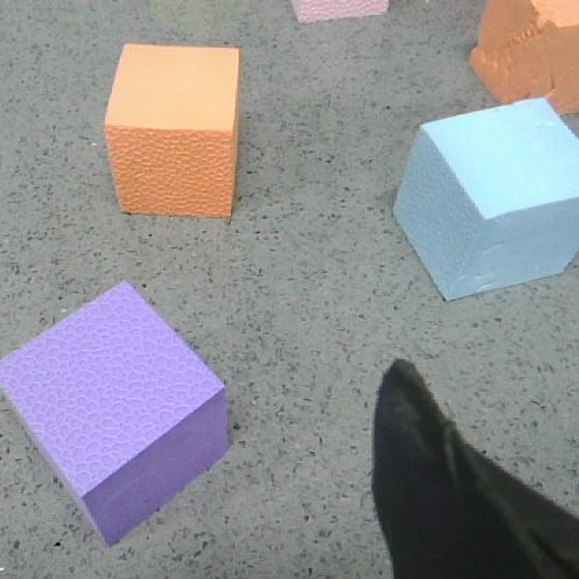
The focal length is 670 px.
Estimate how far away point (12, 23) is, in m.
0.457
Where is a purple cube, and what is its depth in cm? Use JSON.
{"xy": [120, 406], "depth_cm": 22.5}
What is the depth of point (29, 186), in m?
0.368
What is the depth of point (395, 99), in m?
0.400
